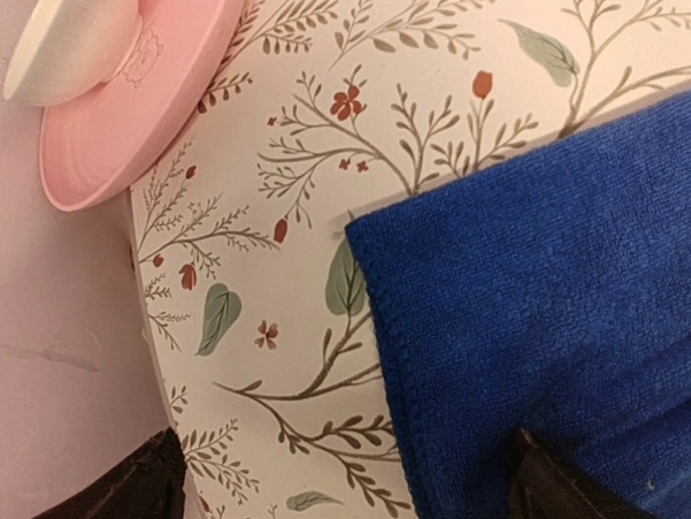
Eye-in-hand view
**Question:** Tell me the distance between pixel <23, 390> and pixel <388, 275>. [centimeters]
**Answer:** Around 20.3 cm.

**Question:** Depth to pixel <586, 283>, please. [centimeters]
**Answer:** It's 8.9 cm away.

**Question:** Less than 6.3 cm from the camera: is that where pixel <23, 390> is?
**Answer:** No.

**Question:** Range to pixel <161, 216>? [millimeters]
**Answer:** Roughly 174 mm from the viewpoint.

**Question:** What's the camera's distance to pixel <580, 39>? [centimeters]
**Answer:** Roughly 9.5 cm from the viewpoint.

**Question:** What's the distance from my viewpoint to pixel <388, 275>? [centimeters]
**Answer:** Its depth is about 11.5 cm.

